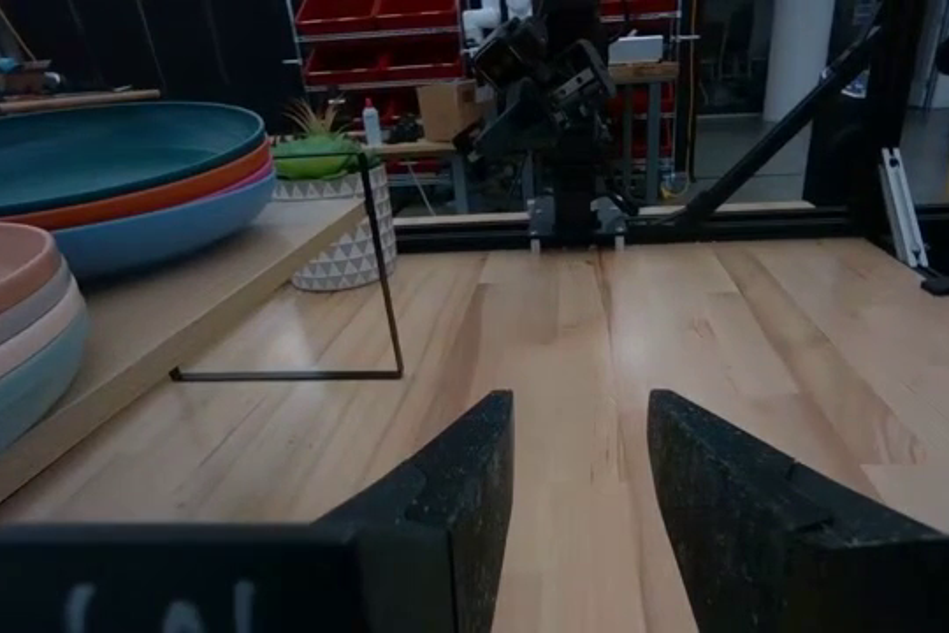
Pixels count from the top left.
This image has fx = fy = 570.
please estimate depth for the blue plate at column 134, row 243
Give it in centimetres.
25.1

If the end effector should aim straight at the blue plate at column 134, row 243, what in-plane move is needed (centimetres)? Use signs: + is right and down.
[-19.0, -0.3]

